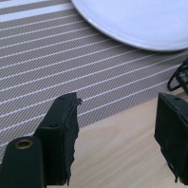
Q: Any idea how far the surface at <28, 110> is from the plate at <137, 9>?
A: 194 millimetres.
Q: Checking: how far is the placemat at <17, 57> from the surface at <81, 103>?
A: 83 millimetres.
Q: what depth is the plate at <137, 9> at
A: 277 millimetres.
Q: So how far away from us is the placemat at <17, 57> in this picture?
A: 217 millimetres.
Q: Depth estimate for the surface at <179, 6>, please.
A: 295 millimetres.
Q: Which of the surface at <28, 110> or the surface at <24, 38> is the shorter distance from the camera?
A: The surface at <28, 110>.
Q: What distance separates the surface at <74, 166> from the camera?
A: 171 millimetres.
